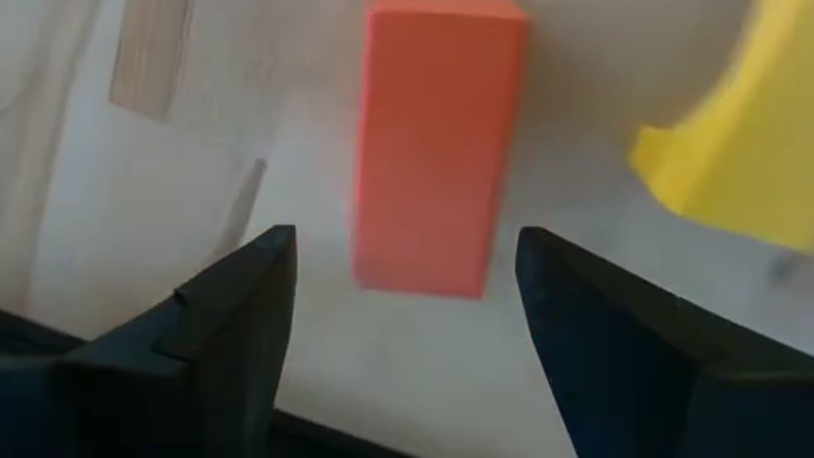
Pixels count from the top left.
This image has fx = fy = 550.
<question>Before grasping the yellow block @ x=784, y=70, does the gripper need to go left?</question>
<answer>No</answer>
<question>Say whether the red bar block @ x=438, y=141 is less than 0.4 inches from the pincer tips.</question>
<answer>No</answer>
